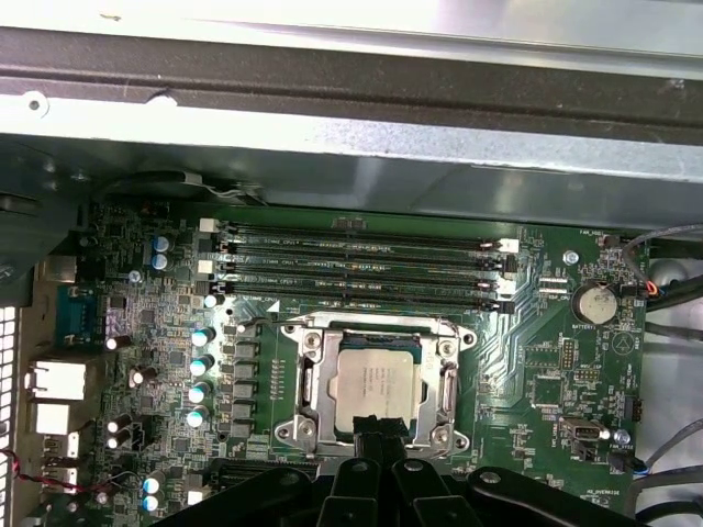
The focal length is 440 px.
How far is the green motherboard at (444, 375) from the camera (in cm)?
23.4
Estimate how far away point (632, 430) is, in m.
0.232
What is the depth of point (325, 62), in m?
0.077
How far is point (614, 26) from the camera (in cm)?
23.3
